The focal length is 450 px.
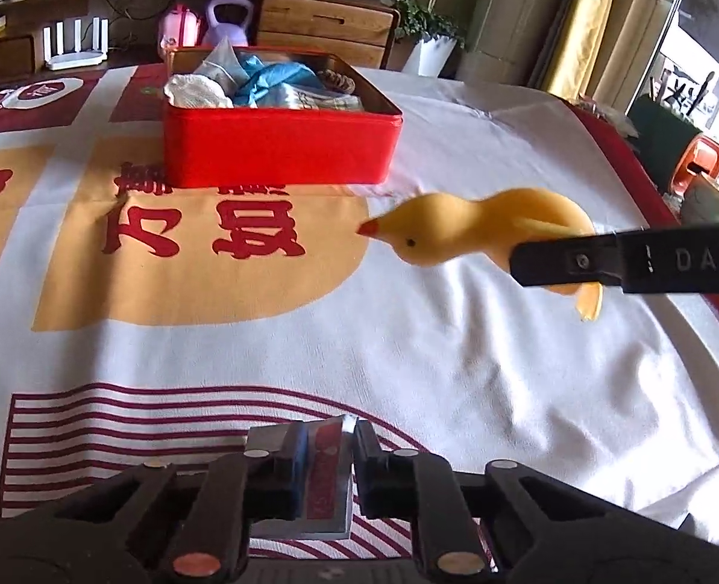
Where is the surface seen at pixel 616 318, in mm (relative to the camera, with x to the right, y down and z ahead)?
(209, 18, 323)

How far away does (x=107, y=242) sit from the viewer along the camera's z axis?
0.242 meters

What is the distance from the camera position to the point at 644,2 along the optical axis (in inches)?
49.88

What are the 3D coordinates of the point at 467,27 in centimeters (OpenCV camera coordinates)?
(49.5, -118.1, 172.6)

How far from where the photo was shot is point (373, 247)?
0.993ft

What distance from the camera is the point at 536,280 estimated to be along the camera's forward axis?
0.517ft

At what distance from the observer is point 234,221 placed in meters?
0.287

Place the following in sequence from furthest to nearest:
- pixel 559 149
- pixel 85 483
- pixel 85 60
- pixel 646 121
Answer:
pixel 85 60 → pixel 646 121 → pixel 559 149 → pixel 85 483

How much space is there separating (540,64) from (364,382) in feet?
6.135

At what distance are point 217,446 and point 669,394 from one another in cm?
30.8

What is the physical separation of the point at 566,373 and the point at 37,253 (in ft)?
1.115

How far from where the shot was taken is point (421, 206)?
167 mm

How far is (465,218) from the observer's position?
17.0 cm

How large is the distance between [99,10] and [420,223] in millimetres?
1895

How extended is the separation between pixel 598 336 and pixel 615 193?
312mm

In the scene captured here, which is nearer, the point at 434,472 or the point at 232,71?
the point at 434,472

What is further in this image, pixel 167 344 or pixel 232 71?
pixel 232 71

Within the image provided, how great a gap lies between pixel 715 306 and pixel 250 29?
5.389 ft

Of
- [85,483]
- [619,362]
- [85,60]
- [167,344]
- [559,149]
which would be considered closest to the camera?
[85,483]

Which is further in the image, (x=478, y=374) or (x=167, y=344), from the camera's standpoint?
(x=478, y=374)

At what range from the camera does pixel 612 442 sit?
22.4cm

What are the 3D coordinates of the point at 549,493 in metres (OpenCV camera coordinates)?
(0.038, 0.039, 0.077)

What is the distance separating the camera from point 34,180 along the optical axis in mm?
276
